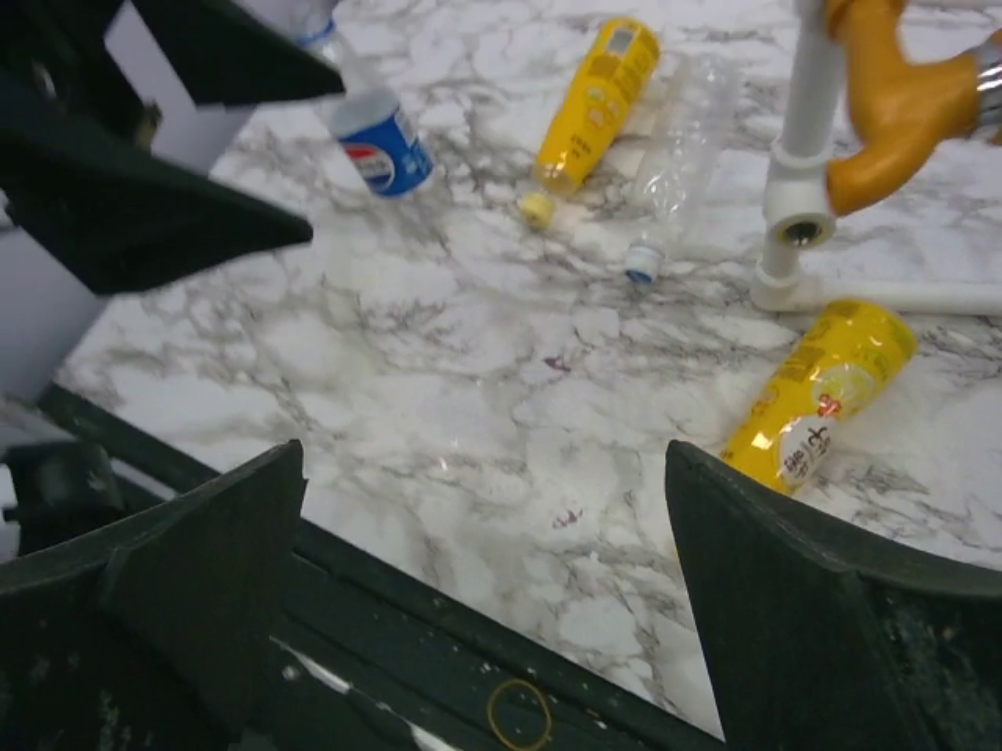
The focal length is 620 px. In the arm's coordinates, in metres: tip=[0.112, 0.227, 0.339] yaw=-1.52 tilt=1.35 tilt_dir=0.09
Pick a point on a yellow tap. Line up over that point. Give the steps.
Yellow tap: at (905, 105)
Spot straight below the gripper: (603, 615)
Error right in the image ~ 0.138 m
Error up in the image ~ 0.121 m
Image right, in the arm's axes = (cos(yaw), sin(yaw)) = (cos(-1.52), sin(-1.52)) = (0.051, -0.999)
Image up, in the arm's axes = (-sin(yaw), cos(yaw)) = (0.999, 0.051)
Move = error right * image right + error up * image up = 0.138 * (0.051, -0.999) + 0.121 * (0.999, 0.051) = (0.128, -0.132) m
Goal = tip + move = (0.112, 0.227) + (0.128, -0.132) = (0.240, 0.095) m
Distance to move = sqrt(0.128**2 + (-0.132)**2) = 0.184 m
Already lined up (within 0.02 m)? 0.184 >= 0.02, so no
